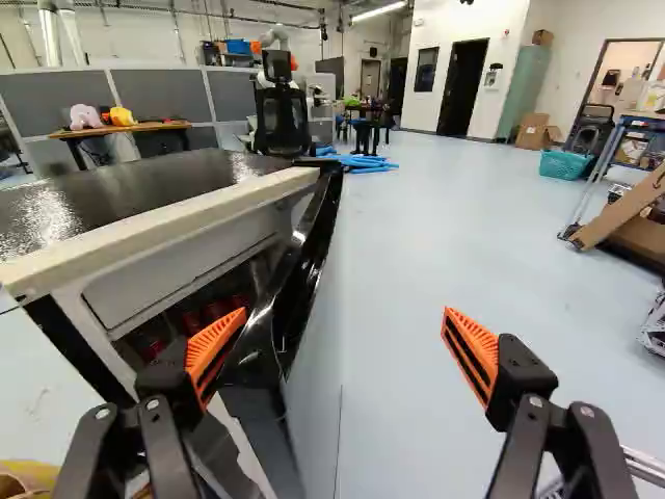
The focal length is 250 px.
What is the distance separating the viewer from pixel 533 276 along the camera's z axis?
1.532 meters

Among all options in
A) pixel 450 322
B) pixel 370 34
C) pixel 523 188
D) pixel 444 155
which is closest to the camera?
pixel 450 322

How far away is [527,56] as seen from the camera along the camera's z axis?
15.413 feet

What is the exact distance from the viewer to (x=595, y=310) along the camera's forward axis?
1285 millimetres

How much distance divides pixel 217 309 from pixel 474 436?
2.808 feet

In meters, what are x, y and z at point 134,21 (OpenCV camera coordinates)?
(-3.828, -4.385, 4.335)

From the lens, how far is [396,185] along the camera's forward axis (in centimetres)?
302.3

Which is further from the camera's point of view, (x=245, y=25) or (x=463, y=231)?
(x=245, y=25)

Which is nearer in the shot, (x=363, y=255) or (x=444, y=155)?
(x=363, y=255)

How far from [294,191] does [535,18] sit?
7.256 m

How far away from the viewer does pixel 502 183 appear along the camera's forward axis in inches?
124.06

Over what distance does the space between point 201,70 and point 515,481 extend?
3.480 metres

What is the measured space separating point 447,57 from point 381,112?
2.514 metres

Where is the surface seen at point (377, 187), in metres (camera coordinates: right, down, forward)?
(0.416, -0.856, 2.949)

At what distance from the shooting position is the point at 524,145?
17.274 ft

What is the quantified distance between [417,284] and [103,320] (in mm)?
1331

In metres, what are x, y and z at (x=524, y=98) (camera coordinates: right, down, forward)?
(3.799, -3.382, 5.104)

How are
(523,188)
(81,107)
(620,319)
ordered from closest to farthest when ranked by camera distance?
(620,319) → (81,107) → (523,188)

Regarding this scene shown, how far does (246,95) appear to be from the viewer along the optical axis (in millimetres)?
2909

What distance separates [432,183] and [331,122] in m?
1.710

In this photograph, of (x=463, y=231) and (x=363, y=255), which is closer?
(x=363, y=255)

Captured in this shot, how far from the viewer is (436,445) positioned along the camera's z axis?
0.746 meters

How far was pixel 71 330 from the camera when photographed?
23.2cm
